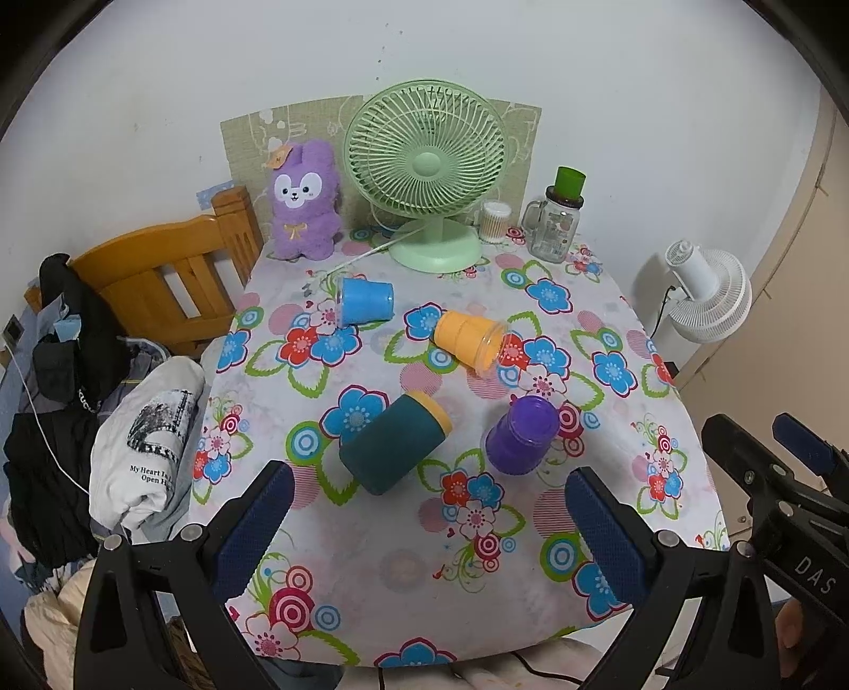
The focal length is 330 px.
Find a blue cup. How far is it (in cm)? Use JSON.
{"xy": [366, 301], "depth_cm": 42.9}
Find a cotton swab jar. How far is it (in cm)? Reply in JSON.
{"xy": [494, 221], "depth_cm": 56.8}
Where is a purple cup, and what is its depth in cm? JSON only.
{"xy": [520, 436], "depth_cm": 28.9}
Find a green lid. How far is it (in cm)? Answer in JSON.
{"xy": [570, 183], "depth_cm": 45.5}
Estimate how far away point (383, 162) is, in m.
0.348
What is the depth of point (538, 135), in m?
0.489
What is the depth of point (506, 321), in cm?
48.6
